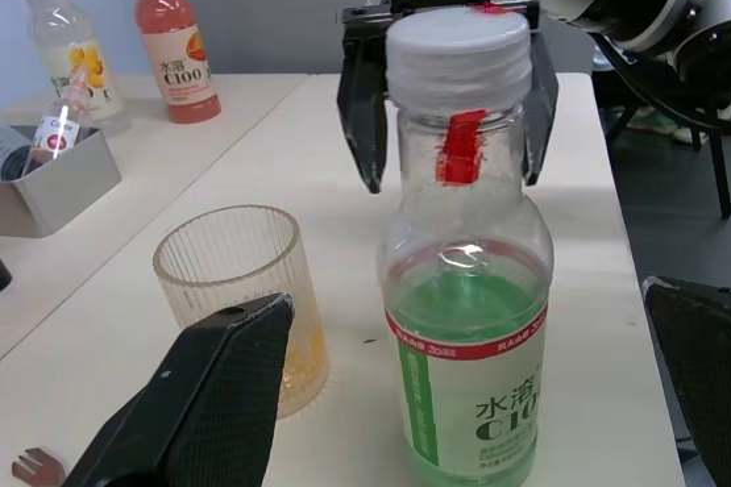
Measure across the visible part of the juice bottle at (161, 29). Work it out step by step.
Real span ≈ 5.9 cm
Opposite edges: (143, 36), (194, 19)
Span in pixels = √((194 − 143)² + (36 − 19)²) = 54 px
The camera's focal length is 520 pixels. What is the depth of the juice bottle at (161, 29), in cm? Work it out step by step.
Depth = focal length × real span / span in pixels = 520 × 5.9 / 54 = 56.8 cm
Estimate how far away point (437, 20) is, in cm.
14.7
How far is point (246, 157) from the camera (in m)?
0.529
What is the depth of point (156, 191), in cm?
48.2
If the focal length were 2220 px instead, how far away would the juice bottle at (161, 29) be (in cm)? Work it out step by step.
Depth = focal length × real span / span in pixels = 2220 × 5.9 / 54 = 242.6 cm
